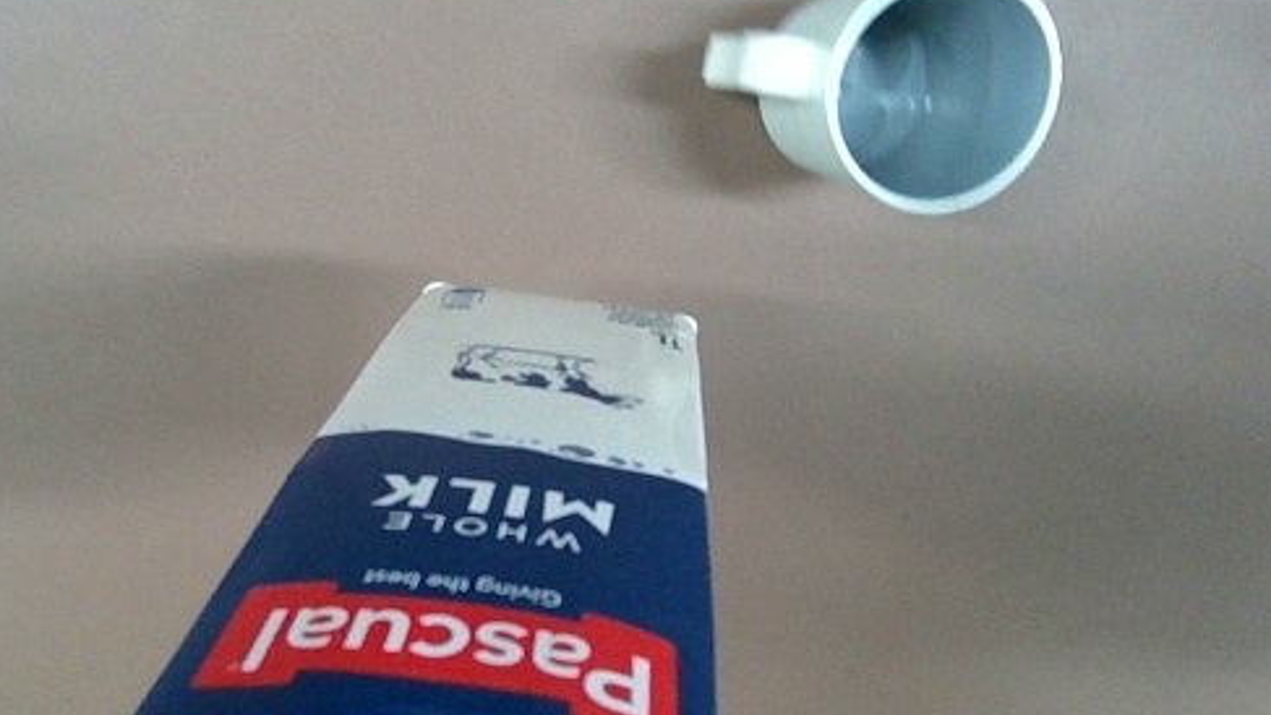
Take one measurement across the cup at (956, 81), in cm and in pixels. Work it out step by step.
Real span ≈ 11.0 cm
Edges: (773, 140), (1057, 50)
Span in the image = √((1057 − 773)² + (140 − 50)²) = 298 px
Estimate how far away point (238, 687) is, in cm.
10.8
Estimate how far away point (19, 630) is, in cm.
50.3
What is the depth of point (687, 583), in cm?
13.3
